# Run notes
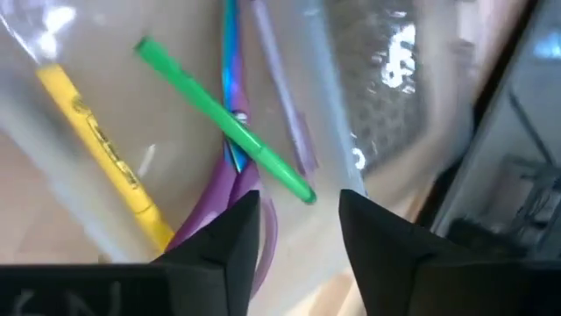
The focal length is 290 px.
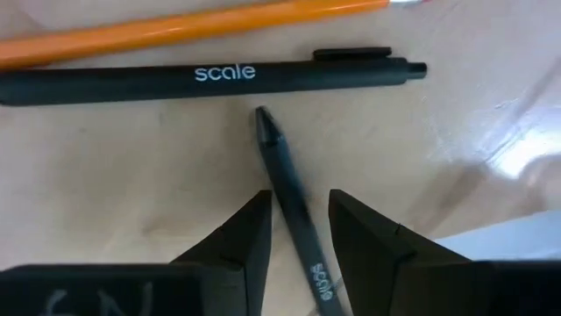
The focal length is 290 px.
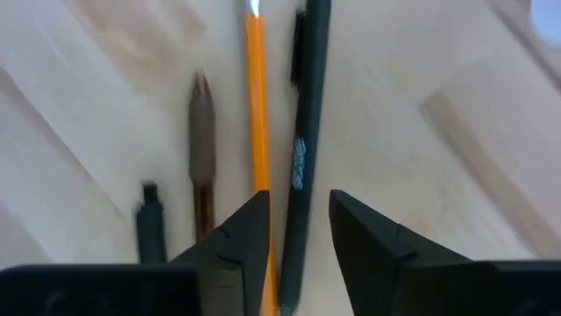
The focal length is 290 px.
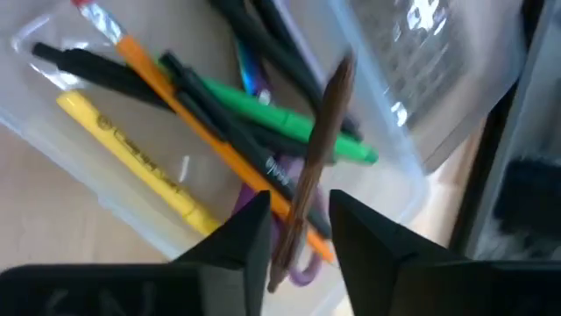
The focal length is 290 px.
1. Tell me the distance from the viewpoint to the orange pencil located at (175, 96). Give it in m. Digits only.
0.128
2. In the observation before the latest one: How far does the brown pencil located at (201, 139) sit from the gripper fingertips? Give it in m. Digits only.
0.053
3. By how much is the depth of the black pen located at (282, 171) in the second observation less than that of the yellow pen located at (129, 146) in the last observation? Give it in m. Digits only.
0.028
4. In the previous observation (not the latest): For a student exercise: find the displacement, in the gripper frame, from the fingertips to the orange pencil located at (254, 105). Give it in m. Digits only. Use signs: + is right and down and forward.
(-0.021, -0.035, 0.025)
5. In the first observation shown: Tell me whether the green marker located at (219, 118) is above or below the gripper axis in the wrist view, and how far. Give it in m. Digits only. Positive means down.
-0.022
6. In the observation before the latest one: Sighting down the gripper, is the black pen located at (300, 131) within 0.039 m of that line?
Yes.
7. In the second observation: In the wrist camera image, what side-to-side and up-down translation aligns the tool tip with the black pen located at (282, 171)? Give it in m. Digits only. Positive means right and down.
(-0.009, -0.014)
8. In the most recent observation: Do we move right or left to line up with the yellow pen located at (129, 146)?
left
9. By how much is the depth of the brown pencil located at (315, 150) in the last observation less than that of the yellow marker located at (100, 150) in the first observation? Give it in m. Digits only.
0.031
